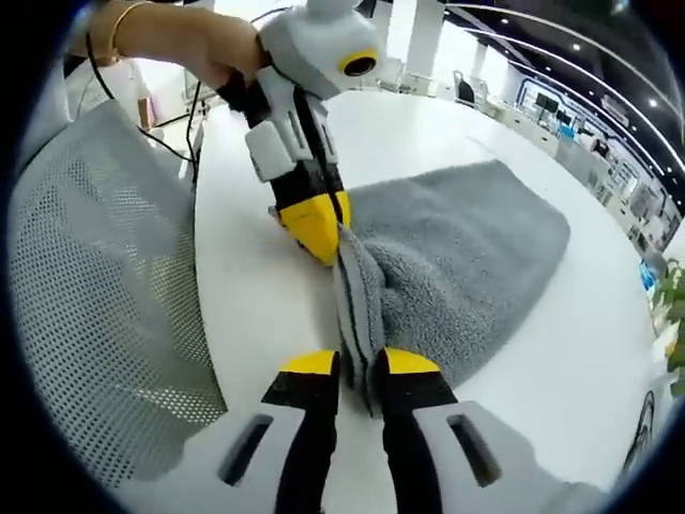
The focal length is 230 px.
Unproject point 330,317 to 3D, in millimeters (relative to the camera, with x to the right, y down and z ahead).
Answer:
(-15, 42, 139)

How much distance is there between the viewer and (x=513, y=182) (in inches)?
10.55

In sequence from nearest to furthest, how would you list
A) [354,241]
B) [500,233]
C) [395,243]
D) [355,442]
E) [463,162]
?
[355,442] < [354,241] < [395,243] < [500,233] < [463,162]

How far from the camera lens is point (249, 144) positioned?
10.8cm

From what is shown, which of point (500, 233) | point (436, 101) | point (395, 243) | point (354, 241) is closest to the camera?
point (354, 241)

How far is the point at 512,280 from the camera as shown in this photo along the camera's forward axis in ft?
0.54

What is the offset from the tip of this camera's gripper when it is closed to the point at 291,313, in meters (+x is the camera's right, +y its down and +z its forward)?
(-0.051, -0.015, 0.010)

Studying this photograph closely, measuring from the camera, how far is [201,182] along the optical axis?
22.1cm

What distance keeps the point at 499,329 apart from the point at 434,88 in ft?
14.26

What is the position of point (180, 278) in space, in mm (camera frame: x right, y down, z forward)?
(-131, 22, 134)

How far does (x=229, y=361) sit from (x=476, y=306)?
168 mm

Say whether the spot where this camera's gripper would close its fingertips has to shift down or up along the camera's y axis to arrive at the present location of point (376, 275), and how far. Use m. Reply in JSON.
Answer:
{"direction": "up", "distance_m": 0.040}

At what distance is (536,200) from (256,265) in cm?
36.5

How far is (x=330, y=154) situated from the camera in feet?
0.54

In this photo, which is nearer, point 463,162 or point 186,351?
point 186,351

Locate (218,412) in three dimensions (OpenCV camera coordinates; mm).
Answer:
(-77, 93, 87)

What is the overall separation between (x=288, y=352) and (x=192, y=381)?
0.220 feet

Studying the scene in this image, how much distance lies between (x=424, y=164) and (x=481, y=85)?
2.91 m

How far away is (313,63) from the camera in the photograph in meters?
0.10

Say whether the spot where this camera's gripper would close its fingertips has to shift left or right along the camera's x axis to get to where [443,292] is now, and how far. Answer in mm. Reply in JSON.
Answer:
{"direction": "right", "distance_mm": 48}

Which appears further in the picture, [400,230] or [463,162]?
[463,162]

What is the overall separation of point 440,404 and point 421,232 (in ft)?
0.47

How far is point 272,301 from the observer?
0.14m

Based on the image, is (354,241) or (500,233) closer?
(354,241)

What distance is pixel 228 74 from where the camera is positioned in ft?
0.34

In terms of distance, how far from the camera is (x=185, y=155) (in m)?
0.31

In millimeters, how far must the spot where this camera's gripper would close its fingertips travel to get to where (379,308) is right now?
22
